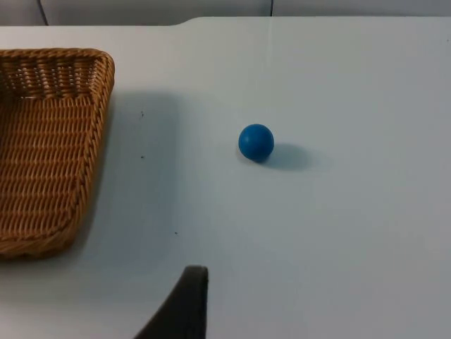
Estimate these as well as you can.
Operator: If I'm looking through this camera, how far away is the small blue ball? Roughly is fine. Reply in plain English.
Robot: About 49 centimetres.
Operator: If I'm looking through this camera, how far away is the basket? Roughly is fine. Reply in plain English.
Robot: About 49 centimetres.
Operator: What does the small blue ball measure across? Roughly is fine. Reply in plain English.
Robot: Around 4 centimetres across.
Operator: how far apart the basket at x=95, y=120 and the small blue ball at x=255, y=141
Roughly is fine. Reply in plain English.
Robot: I get 18 centimetres.
